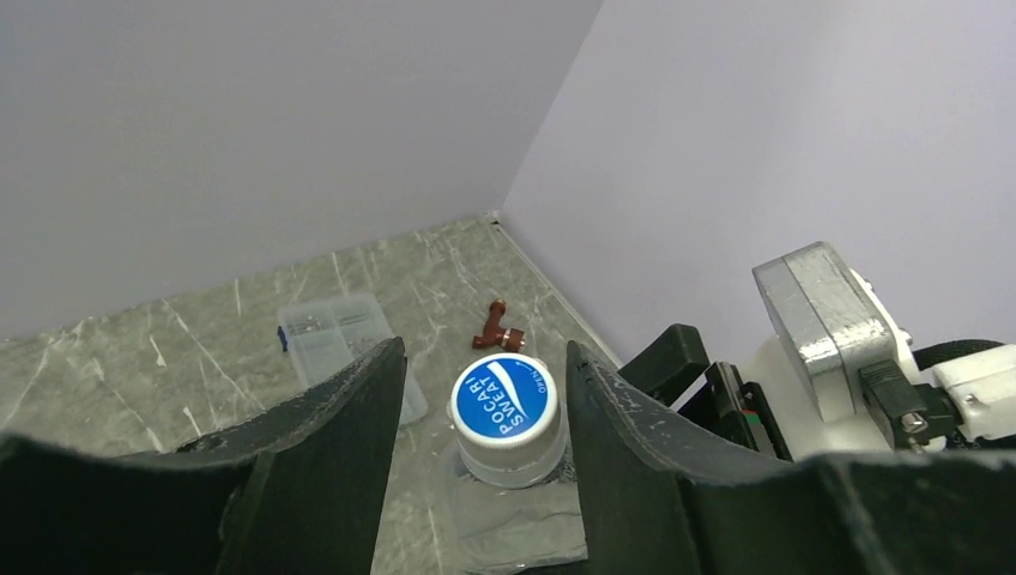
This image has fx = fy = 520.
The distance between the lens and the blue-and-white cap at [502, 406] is 5.3in.
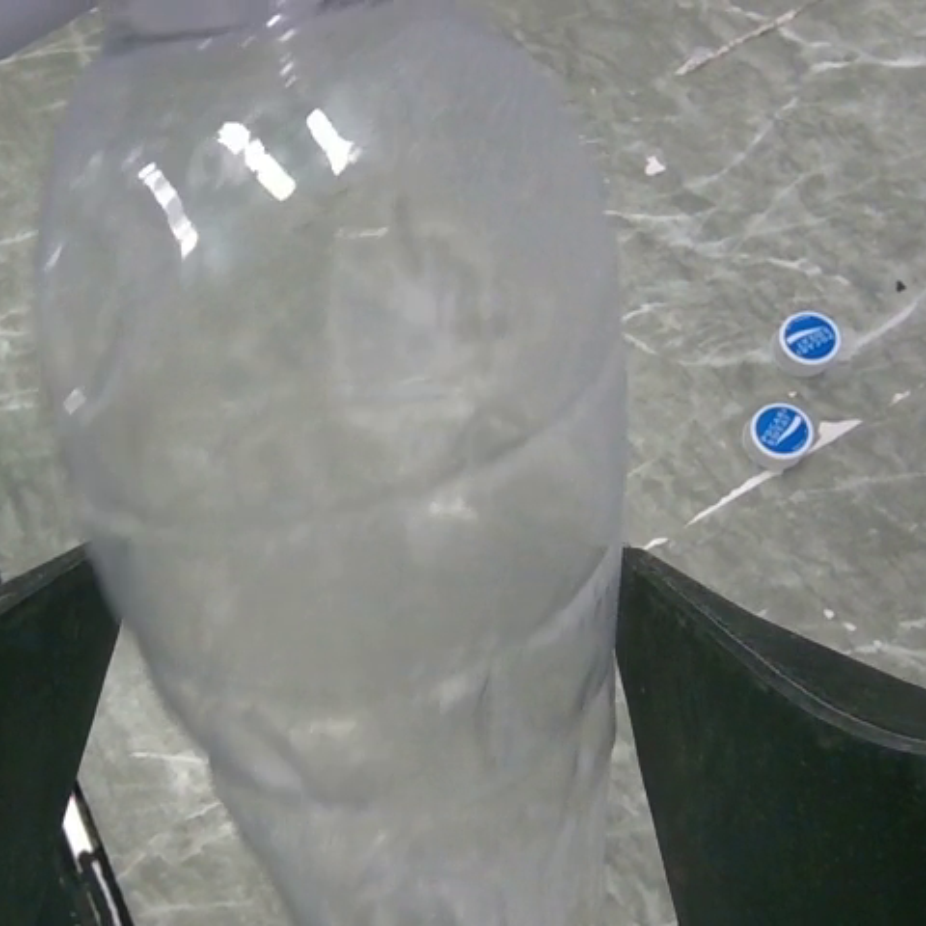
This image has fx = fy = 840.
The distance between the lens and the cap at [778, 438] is 16.0in.
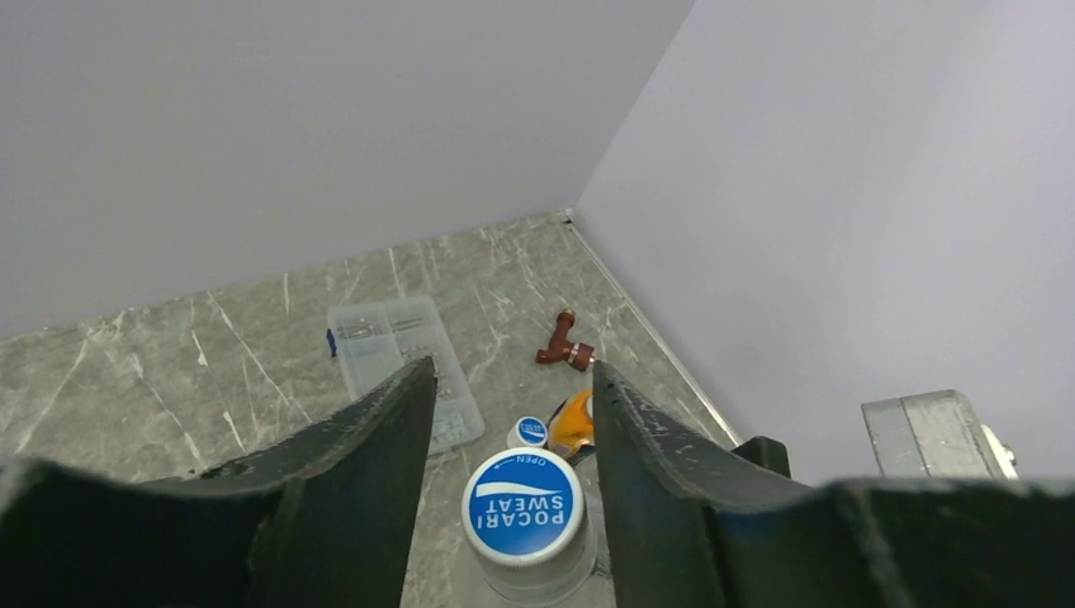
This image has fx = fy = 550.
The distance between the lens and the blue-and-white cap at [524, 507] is 5.0in.
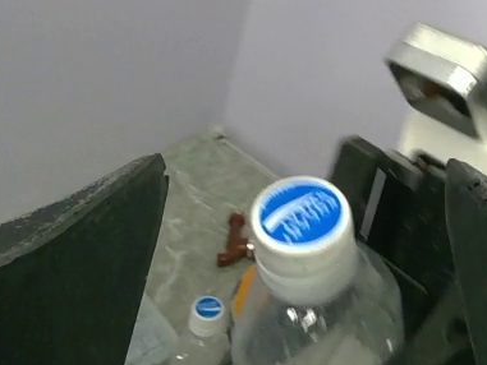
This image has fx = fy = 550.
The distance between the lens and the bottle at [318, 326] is 6.6in.
